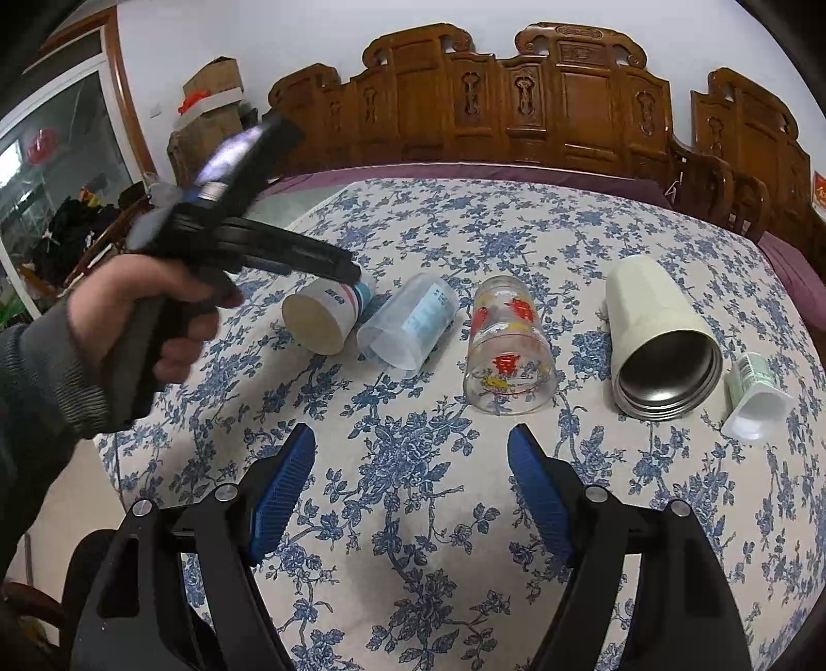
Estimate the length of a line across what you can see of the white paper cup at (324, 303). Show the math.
Real size ~ 5.8 cm
Edges: (301, 289), (355, 321)
Apparent size = sqrt((355 - 301)**2 + (321 - 289)**2) = 63 px
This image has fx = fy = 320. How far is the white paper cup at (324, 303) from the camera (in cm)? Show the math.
Distance = focal length * real size / apparent size = 320 * 5.8 / 63 = 29.5 cm
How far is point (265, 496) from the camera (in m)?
0.071
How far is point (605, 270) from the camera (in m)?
0.330
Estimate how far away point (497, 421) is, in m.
0.226
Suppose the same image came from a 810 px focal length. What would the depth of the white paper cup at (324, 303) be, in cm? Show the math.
Distance = focal length * real size / apparent size = 810 * 5.8 / 63 = 74.6 cm
